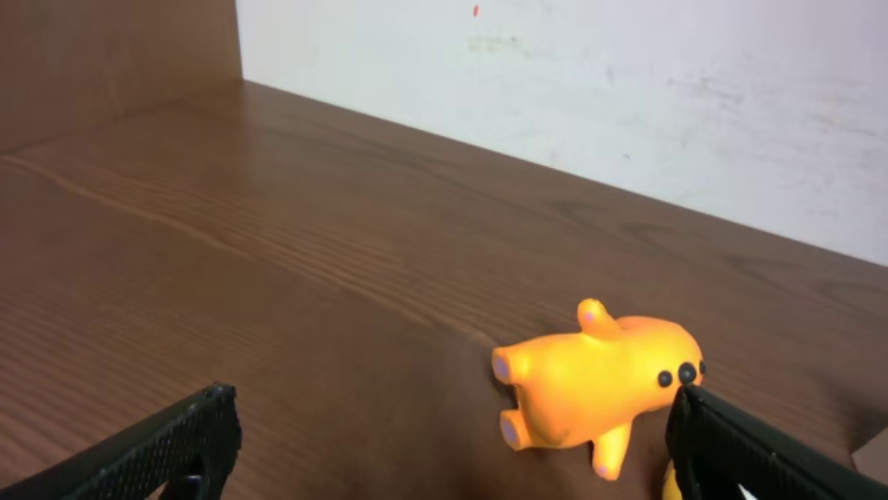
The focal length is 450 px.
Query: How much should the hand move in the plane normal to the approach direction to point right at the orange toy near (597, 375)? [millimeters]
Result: Right by 82 millimeters, down by 97 millimeters
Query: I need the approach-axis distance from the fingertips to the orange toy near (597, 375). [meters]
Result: 0.120 meters
